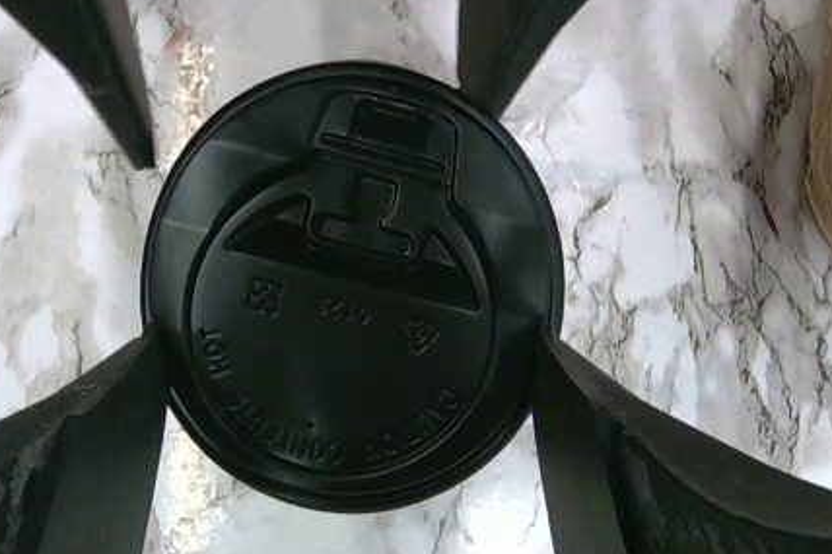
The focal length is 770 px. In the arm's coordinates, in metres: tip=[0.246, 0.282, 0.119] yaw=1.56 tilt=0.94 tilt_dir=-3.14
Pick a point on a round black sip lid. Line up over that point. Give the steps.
Round black sip lid: pixel (352, 261)
Where the gripper would land: (351, 367)
Gap right in the image ≈ 0.002 m
Gap up in the image ≈ 0.019 m
Image right, in the arm's axes = (cos(yaw), sin(yaw)) = (cos(1.56), sin(1.56)) = (0.011, 1.000)
Image up, in the arm's axes = (-sin(yaw), cos(yaw)) = (-1.000, 0.011)
Move = gap right × image right + gap up × image up = 0.002 × (0.011, 1.000) + 0.019 × (-1.000, 0.011) = (-0.019, 0.002) m
Goal = tip + move = (0.246, 0.282) + (-0.019, 0.002) = (0.227, 0.284) m
Distance to move = √((-0.019)² + 0.002²) = 0.019 m
Lined up to begin with (within 0.02 m)? 0.019 < 0.02, so yes
